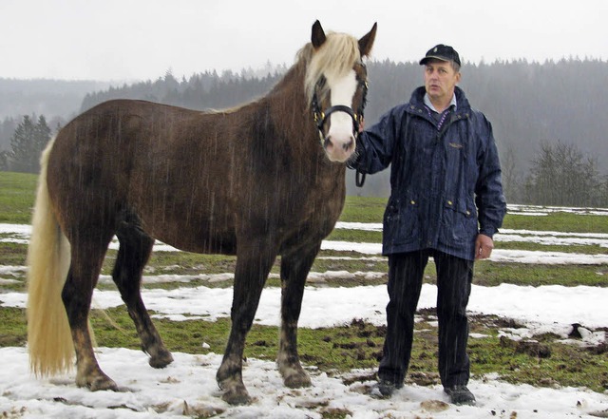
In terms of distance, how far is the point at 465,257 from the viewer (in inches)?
166

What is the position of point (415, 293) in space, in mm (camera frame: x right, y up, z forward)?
(812, -608, 4453)

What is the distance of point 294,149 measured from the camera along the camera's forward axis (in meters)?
4.29

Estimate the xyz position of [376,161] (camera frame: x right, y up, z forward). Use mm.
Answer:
(521, 340, 4387)

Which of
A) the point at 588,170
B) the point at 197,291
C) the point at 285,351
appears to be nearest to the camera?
the point at 285,351

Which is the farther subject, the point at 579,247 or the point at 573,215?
the point at 573,215

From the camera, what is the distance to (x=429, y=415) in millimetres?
3920

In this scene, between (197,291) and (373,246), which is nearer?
(197,291)

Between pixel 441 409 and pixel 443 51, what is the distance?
7.88 ft

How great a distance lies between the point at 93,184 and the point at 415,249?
253 centimetres

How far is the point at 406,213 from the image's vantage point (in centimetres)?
431

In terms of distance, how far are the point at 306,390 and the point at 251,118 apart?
2.04 m

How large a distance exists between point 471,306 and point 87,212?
16.2ft

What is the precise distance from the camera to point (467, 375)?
436cm

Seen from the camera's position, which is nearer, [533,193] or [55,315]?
[55,315]

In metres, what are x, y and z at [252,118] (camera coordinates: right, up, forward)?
(-0.38, 0.68, 4.54)

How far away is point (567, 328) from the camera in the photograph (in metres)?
6.46

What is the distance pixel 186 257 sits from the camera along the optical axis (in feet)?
40.5

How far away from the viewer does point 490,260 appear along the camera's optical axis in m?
13.2

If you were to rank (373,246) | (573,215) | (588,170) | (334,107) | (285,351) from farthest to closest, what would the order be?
(588,170) → (573,215) → (373,246) → (285,351) → (334,107)

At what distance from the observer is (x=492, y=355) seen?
552 cm

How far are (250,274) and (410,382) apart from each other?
155 centimetres

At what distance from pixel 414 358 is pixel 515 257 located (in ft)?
30.5
